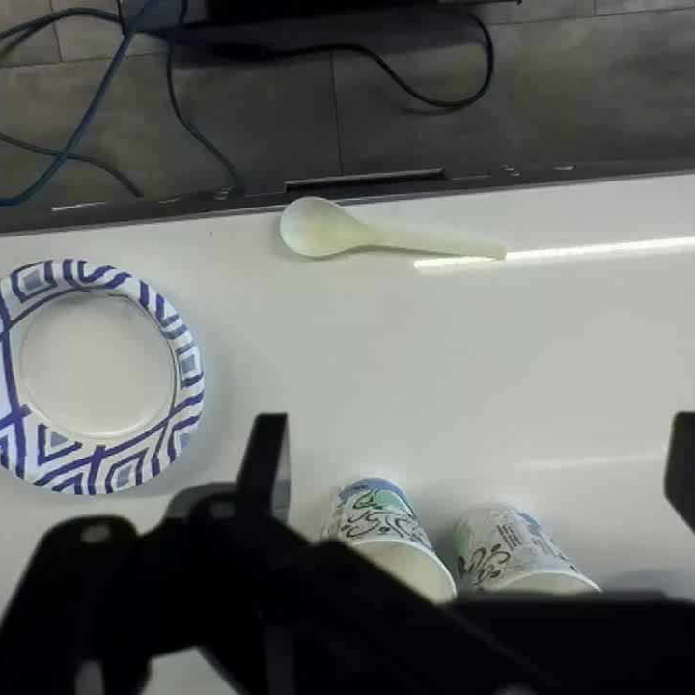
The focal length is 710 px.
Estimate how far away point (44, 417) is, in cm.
46.9
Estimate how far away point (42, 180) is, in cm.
120.6
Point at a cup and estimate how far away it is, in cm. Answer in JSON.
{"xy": [372, 522], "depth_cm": 40.1}
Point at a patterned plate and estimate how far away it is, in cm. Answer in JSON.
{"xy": [68, 461], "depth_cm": 45.8}
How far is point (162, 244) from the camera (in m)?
0.447
